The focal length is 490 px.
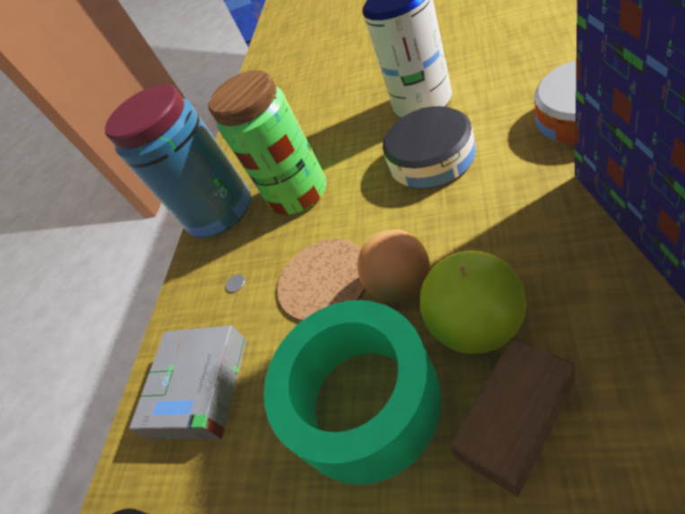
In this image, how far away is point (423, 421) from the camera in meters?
0.301

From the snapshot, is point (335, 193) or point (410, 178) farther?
point (335, 193)

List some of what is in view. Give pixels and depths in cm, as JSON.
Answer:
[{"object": "can", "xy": [408, 47], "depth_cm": 46.1}, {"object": "jar", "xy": [178, 161], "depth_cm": 44.9}, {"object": "coin", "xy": [235, 283], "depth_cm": 47.0}]

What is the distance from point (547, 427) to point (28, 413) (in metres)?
1.558

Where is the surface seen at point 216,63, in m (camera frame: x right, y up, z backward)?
(-0.626, 0.959, -2.427)

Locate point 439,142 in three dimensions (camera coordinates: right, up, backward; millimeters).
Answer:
(88, 104, -443)

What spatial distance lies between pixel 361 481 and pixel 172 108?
34.1 centimetres

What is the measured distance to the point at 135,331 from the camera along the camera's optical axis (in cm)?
146.3

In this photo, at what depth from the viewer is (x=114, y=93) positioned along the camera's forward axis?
1.682 metres

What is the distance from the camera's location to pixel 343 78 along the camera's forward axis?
634 mm

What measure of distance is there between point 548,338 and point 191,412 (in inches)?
10.39

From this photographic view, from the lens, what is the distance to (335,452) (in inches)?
11.37

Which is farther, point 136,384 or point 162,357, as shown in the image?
point 136,384

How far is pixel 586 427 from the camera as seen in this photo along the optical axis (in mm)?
295

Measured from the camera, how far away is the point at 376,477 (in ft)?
1.021

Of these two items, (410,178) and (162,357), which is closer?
(162,357)

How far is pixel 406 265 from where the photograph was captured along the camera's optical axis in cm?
35.6

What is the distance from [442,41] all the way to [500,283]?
415 millimetres
